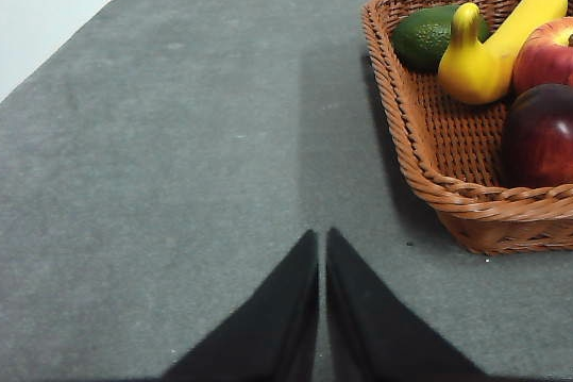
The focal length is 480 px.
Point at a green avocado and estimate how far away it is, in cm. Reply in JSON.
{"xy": [431, 33], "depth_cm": 40.0}
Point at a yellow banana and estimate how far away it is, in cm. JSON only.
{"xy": [495, 43], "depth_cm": 36.1}
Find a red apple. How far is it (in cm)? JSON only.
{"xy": [572, 57], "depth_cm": 30.5}
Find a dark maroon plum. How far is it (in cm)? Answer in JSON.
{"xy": [556, 134], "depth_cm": 25.6}
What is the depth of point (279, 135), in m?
0.373
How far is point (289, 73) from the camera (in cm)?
46.0
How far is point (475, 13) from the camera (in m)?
0.295
